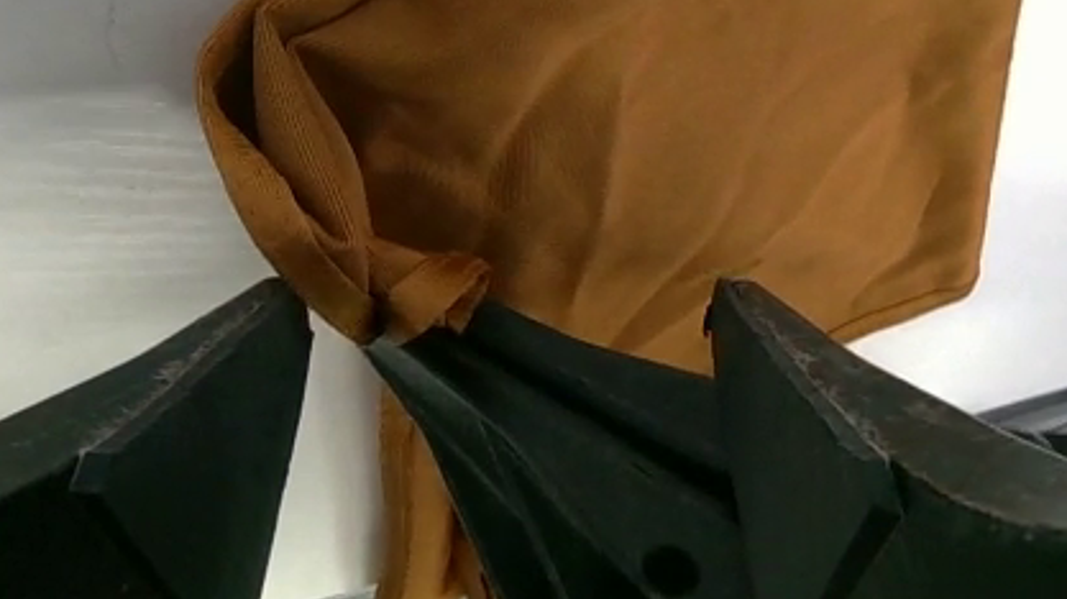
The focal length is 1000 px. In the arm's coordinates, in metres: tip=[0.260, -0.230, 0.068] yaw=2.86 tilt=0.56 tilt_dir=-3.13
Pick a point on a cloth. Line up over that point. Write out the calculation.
Cloth: pixel (689, 44)
Spot straight below the gripper: (357, 99)
Offset right in the picture: about 0.077 m
Offset up in the picture: about -0.015 m, ignoring height (the point only appears above the landing spot because of the viewpoint)
Picture right, in the arm's axes = (cos(yaw), sin(yaw)) = (cos(2.86), sin(2.86)) = (-0.961, 0.278)
Picture up, in the arm's axes = (-sin(yaw), cos(yaw)) = (-0.278, -0.961)
Move = offset right * picture right + offset up * picture up = 0.077 * (-0.961, 0.278) + (-0.015) * (-0.278, -0.961) = (-0.070, 0.036) m
Target = tip + move = (0.260, -0.230) + (-0.070, 0.036) = (0.190, -0.194) m
Distance to move = sqrt((-0.070)^2 + 0.036^2) = 0.079 m
Lined up already (within 0.02 m)? 0.079 >= 0.02, so no
